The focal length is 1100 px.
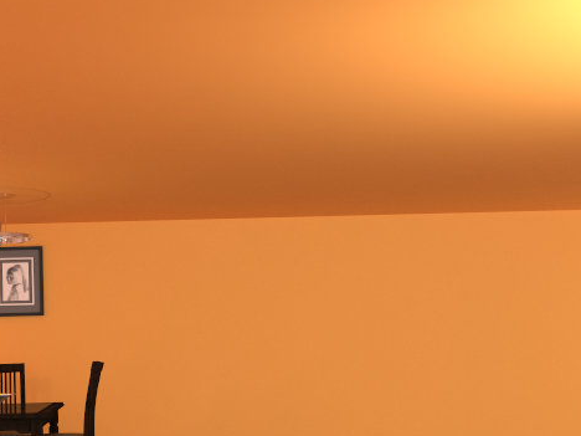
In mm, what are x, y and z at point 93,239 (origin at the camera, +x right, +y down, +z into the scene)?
(-1292, 136, 7160)

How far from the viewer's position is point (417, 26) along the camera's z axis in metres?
3.19

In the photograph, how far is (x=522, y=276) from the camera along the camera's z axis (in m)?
7.55

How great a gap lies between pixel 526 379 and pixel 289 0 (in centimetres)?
510

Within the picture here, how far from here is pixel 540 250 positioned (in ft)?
24.9

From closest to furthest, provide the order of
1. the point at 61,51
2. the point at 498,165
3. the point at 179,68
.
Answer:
1. the point at 61,51
2. the point at 179,68
3. the point at 498,165

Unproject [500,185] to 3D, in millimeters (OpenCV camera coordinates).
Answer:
(1164, -175, 6372)

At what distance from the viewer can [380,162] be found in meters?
5.40

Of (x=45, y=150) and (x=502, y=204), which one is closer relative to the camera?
(x=45, y=150)

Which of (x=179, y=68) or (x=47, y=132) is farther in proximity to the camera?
(x=47, y=132)

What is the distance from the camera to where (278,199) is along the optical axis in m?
6.51

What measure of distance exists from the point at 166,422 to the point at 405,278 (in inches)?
72.6

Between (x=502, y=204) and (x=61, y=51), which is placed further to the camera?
(x=502, y=204)

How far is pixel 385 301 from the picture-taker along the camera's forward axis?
7.39 m

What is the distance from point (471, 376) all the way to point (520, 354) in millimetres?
366

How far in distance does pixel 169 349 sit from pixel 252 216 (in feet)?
3.37

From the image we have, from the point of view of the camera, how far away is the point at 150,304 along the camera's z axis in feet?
23.5

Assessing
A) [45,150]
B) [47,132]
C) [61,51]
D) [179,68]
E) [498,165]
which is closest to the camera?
[61,51]

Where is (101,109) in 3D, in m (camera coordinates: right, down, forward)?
(-0.69, -0.39, 3.98)

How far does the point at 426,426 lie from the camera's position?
24.1 feet

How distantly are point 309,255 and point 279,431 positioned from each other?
1.18m

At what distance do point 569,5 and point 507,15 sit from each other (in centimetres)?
16

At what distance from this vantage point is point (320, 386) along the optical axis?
726cm
